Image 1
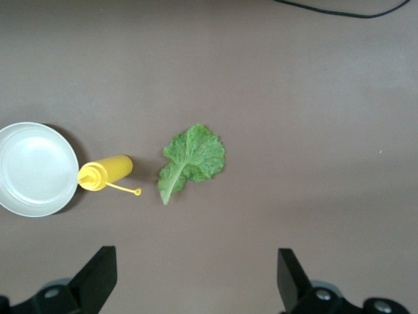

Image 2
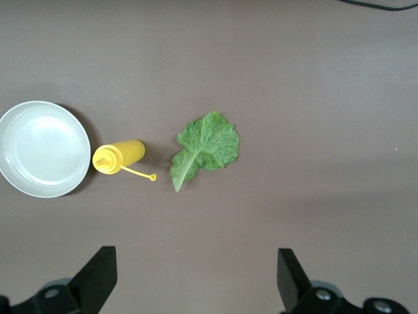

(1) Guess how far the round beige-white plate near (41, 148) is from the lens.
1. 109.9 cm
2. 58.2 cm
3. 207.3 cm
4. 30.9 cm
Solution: 2. 58.2 cm
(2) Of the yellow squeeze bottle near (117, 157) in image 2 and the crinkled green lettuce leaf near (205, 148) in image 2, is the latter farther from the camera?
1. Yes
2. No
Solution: 1. Yes
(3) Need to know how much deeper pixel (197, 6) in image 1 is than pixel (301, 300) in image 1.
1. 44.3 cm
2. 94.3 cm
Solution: 1. 44.3 cm
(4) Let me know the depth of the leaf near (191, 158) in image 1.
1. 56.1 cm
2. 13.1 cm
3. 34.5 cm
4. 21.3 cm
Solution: 1. 56.1 cm
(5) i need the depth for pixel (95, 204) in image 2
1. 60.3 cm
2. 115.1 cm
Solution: 1. 60.3 cm
